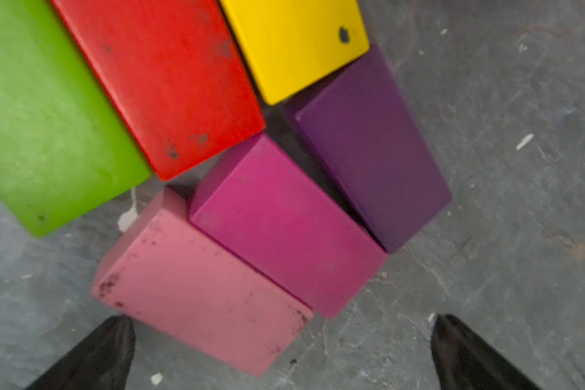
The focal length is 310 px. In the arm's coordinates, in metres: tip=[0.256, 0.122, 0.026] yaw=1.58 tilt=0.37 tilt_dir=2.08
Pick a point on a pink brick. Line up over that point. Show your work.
Pink brick: at (202, 299)
Spot straight below the gripper: (281, 320)
Gap right in the picture: about -0.024 m
Gap up in the picture: about 0.013 m
Picture right, in the arm's axes = (cos(yaw), sin(yaw)) = (cos(1.58), sin(1.58)) = (-0.009, 1.000)
Picture up, in the arm's axes = (-sin(yaw), cos(yaw)) = (-1.000, -0.009)
Move = gap right * picture right + gap up * picture up = -0.024 * (-0.009, 1.000) + 0.013 * (-1.000, -0.009) = (-0.013, -0.024) m
Goal = tip + move = (0.256, 0.122) + (-0.013, -0.024) = (0.243, 0.098) m
Distance to move = sqrt((-0.013)^2 + (-0.024)^2) = 0.027 m
Lined up before moving (within 0.02 m)? 0.027 >= 0.02, so no
